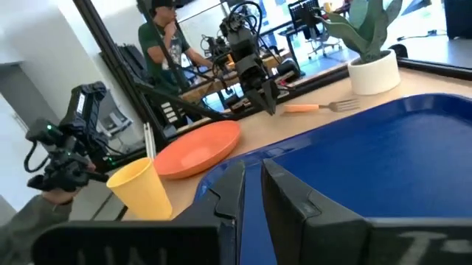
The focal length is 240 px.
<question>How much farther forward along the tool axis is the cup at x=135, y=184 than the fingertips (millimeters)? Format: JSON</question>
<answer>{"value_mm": 230}</answer>
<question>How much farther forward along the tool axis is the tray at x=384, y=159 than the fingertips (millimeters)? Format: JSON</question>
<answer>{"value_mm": 211}</answer>
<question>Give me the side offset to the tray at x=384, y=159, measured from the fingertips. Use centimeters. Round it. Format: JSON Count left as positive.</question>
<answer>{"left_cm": -20}</answer>
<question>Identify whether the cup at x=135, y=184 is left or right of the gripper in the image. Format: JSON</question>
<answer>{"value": "left"}</answer>
